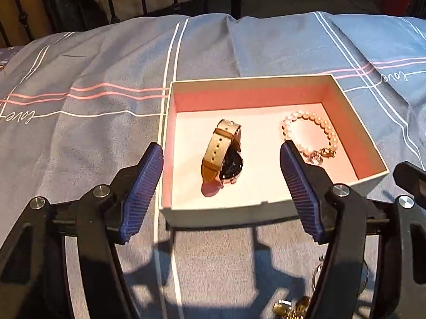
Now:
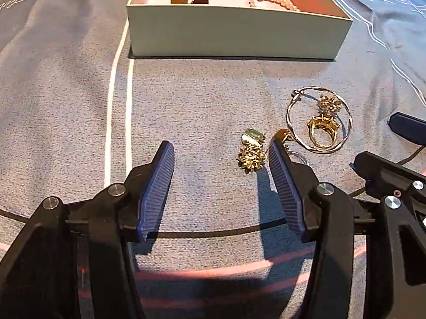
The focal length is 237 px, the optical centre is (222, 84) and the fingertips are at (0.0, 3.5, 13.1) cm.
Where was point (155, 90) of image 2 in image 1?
[198, 271]
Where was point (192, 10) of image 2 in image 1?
[225, 210]
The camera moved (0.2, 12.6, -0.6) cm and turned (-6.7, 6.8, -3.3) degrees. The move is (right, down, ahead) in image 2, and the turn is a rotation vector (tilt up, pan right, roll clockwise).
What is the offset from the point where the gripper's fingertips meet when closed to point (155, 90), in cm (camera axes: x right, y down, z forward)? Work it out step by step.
Same point in image 1: (198, 271)
Lens distortion: too large to triangulate
Depth by eye ~ 16.6 cm
Right of the camera = (x - centre x) * depth / focal length = (155 - 222) * 16.6 / 237 = -4.7 cm
Down from the camera = (y - centre y) * depth / focal length = (90 - 84) * 16.6 / 237 = 0.4 cm
From the fingertips = (right, down, depth) - fingertips = (-4.7, 0.4, 16.6) - (0.0, 3.5, 13.1) = (-4.7, -3.1, 3.5) cm
Between the fingers? no
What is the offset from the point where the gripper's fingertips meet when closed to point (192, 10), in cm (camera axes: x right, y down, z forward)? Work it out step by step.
Same point in image 1: (225, 210)
Lens distortion: too large to triangulate
Depth by eye ~ 16.8 cm
Right of the camera ~ -2.2 cm
Down from the camera ~ -5.5 cm
From the fingertips = (right, down, depth) - fingertips = (-2.2, -5.5, 16.8) - (0.0, 3.5, 13.1) = (-2.2, -9.0, 3.7) cm
Between the fingers? no
